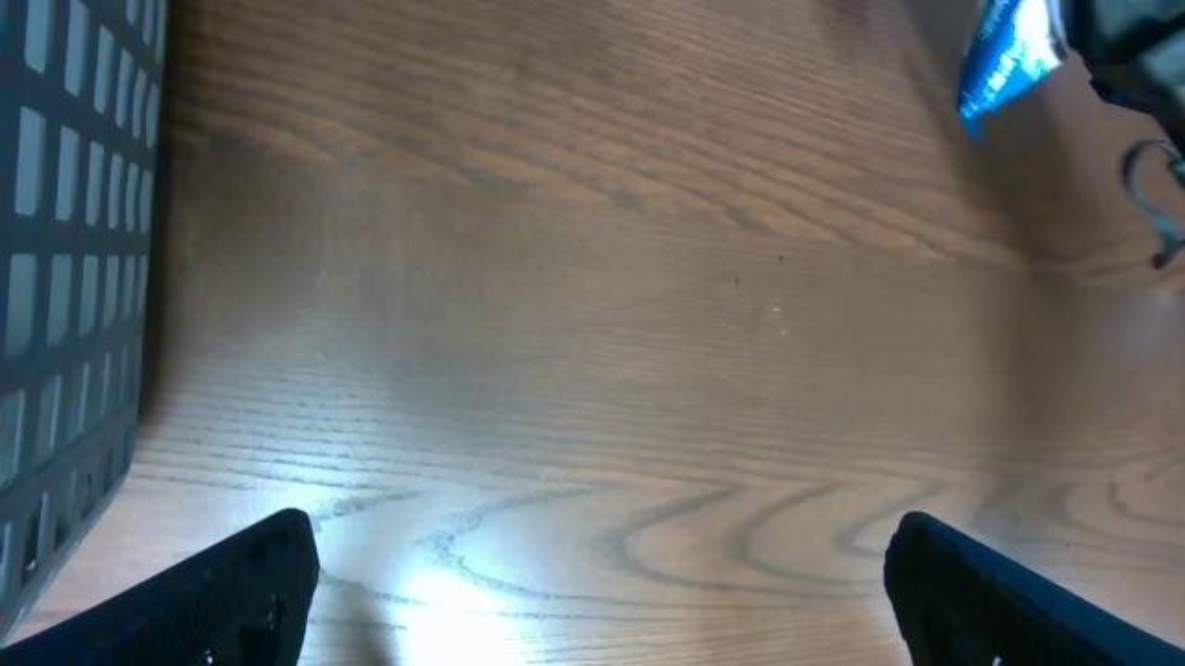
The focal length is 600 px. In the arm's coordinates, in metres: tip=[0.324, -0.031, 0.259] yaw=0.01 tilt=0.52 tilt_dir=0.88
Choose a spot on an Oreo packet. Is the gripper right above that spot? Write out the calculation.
Oreo packet: pixel (1013, 52)
Going straight down, the gripper lands at: (434, 360)
Offset right in the image ≈ 0.225 m
Offset up in the image ≈ 0.146 m
Image right, in the arm's axes = (cos(yaw), sin(yaw)) = (cos(0.01), sin(0.01)) = (1.000, 0.010)
Image up, in the arm's axes = (-sin(yaw), cos(yaw)) = (-0.010, 1.000)
Move = offset right × image right + offset up × image up = 0.225 × (1.000, 0.010) + 0.146 × (-0.010, 1.000) = (0.224, 0.148) m
New position = tip + move = (0.324, -0.031) + (0.224, 0.148) = (0.548, 0.117) m
Length of the move = √(0.224² + 0.148²) = 0.268 m
Lined up (within 0.02 m)? 0.268 ≥ 0.02, so no
